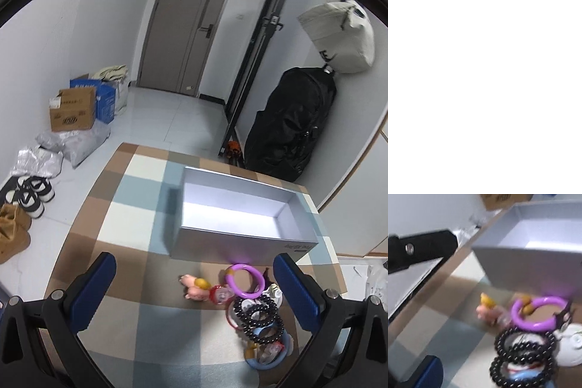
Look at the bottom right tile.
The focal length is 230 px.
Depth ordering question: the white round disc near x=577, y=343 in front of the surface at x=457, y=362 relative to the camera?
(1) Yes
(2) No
(1)
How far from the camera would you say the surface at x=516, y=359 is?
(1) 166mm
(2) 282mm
(1)
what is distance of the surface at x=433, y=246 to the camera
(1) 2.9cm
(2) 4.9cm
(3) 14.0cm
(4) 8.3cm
(3)
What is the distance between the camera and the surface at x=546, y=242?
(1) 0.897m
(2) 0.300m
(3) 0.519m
(2)
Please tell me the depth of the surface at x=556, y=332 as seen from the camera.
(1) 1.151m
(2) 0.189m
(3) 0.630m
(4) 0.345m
(2)
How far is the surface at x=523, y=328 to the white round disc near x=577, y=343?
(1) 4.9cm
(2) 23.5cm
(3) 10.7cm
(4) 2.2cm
(1)
